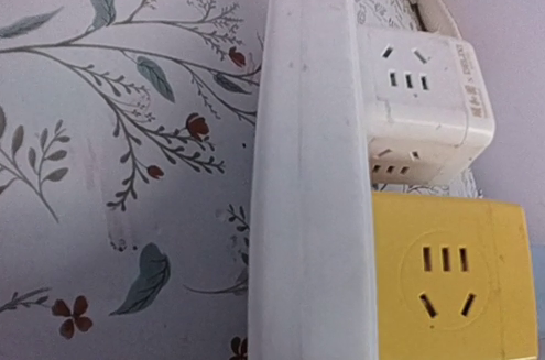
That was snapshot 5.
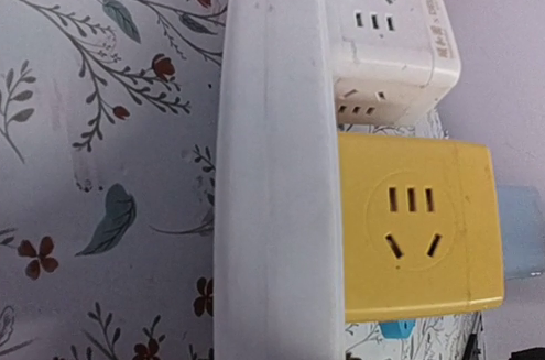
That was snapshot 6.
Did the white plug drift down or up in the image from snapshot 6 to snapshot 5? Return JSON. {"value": "down"}
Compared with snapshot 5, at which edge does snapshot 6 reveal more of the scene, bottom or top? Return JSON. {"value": "bottom"}
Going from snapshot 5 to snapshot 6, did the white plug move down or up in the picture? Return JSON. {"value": "up"}
